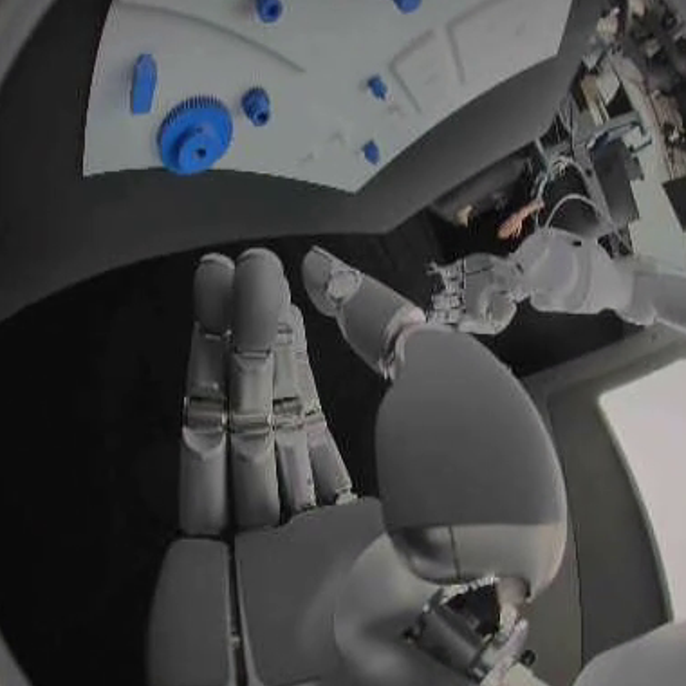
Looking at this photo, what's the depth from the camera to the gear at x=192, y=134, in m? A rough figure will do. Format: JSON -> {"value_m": 0.13}
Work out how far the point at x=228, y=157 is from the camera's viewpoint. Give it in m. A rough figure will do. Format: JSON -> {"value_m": 0.20}
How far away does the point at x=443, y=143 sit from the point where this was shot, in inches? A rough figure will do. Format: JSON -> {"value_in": 15}
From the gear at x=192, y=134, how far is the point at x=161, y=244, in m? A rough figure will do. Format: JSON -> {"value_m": 0.17}
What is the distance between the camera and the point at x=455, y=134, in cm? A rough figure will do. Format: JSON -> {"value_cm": 36}
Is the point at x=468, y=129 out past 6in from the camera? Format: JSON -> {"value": true}
